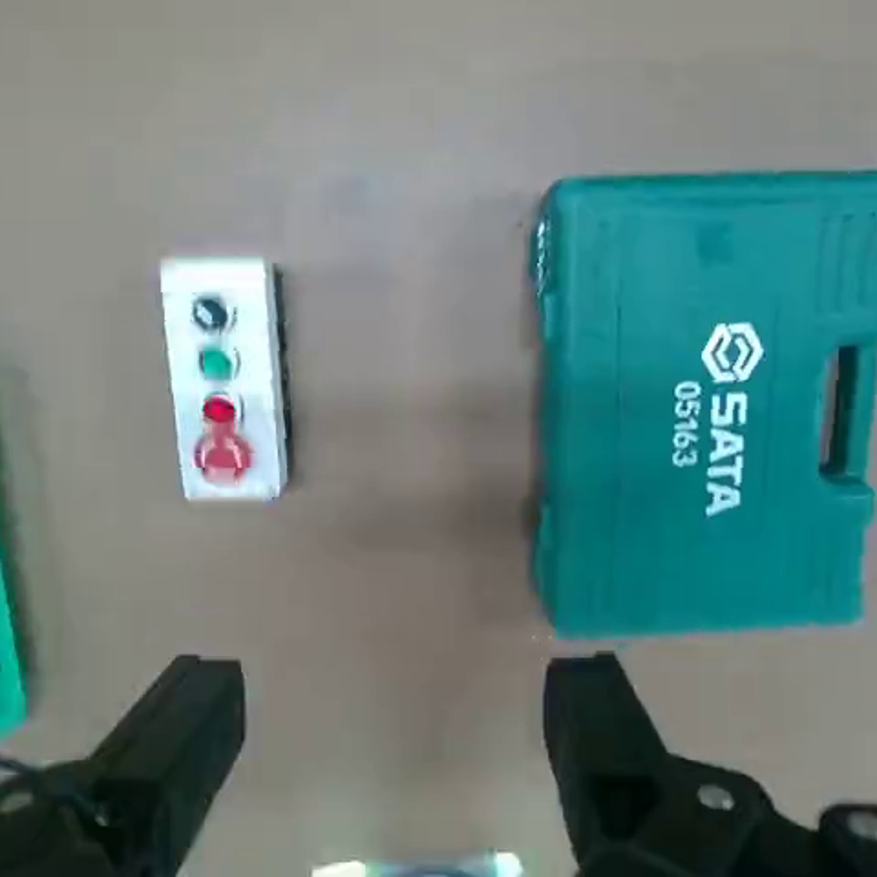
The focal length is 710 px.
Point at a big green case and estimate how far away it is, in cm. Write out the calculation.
Pixel: (728, 293)
Edges: (719, 177), (722, 630)
Size in the image = √((722 − 719)² + (630 − 177)²) = 453 px
Real size ≈ 33.8 cm
Depth = focal length × real size ÷ size in the image = 710 × 33.8 ÷ 453 = 53.0 cm
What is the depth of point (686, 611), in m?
0.550
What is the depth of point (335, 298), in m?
0.552
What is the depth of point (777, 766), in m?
0.675
